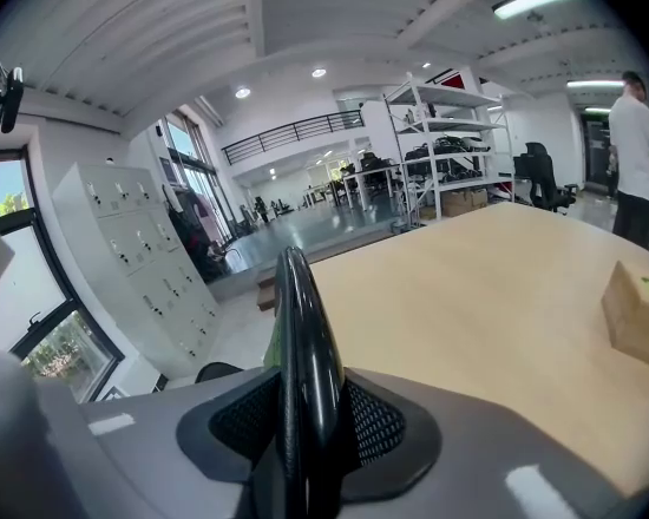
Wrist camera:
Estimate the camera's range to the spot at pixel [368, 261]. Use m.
About 0.47m.
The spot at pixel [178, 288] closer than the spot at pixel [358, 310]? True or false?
False.
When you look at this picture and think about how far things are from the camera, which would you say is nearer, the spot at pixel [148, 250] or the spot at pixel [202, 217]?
The spot at pixel [148, 250].
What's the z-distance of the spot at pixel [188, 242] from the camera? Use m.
About 2.06m.
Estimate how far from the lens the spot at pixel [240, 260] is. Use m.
About 2.74m.
